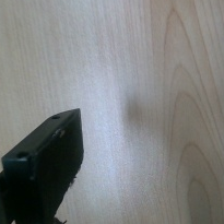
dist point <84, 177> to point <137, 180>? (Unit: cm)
3.3 cm.

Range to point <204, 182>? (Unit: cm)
13.1 cm.

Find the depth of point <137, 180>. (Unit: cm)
14.2 cm.

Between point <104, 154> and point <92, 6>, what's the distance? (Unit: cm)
8.7 cm.

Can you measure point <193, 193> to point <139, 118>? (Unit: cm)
5.5 cm.

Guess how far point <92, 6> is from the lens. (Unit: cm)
13.9 cm.

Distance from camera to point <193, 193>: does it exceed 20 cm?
No.

